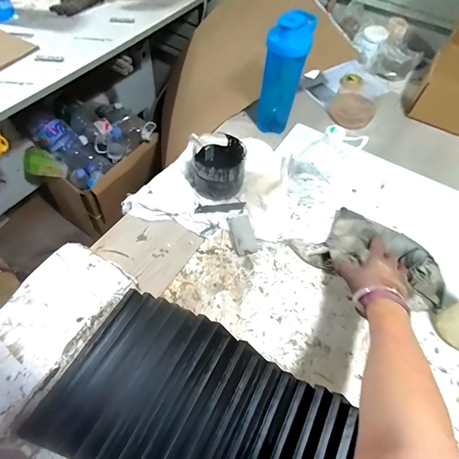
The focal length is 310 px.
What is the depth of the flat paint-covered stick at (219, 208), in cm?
60.1
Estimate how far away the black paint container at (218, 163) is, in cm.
60.1
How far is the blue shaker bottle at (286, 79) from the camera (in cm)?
65.4
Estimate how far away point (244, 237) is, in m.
0.55
